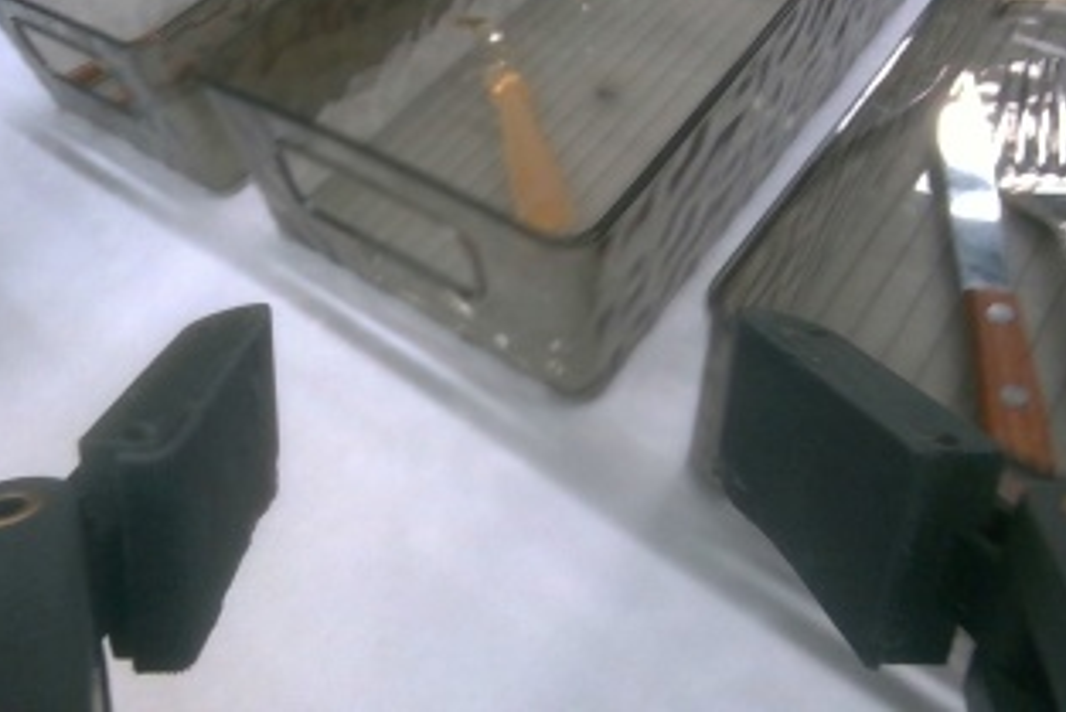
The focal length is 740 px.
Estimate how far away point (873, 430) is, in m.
0.070
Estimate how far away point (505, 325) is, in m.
0.218
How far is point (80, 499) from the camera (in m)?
0.066
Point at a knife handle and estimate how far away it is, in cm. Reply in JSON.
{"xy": [1013, 396], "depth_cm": 18.9}
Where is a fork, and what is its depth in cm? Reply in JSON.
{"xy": [1047, 189], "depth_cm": 23.7}
